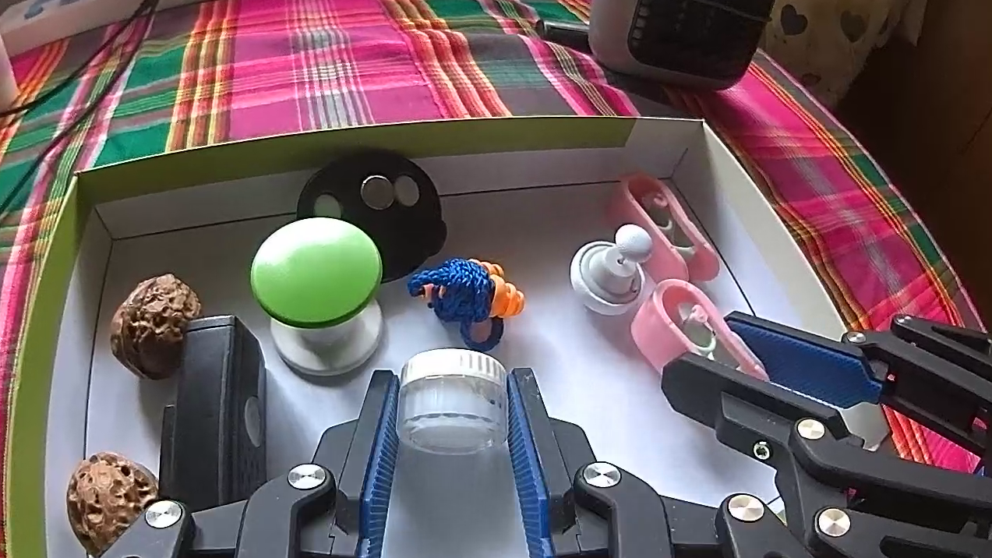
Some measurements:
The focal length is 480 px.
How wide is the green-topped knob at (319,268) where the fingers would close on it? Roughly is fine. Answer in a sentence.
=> It measures about 3 cm.
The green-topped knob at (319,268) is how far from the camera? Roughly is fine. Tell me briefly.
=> Around 11 cm.
